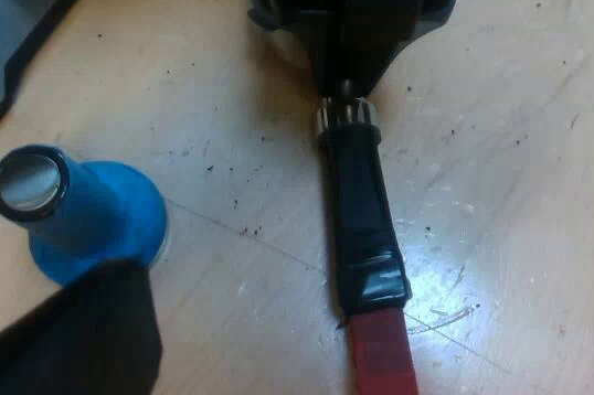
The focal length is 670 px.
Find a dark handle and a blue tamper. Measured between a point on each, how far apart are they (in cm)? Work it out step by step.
Dark handle: pixel (371, 279), depth ≈ 24.4 cm
Blue tamper: pixel (89, 213), depth ≈ 22.0 cm
Difference across the image ≈ 9.6 cm
Depth difference = 24.4 − 22.0 = 2.4 cm
Straight-line distance = √(difference across the image² + depth difference²) = √(9.6² + 2.4²) = 9.9 cm
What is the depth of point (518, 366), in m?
0.258
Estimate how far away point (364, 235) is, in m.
0.249
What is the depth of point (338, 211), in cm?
25.3
